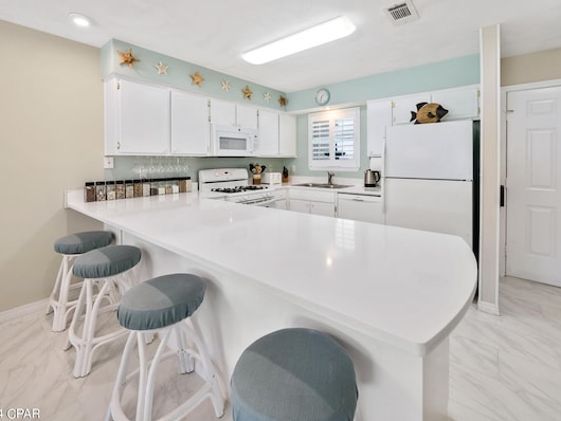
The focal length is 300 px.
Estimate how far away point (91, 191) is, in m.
2.64
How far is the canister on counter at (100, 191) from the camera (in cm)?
271.9
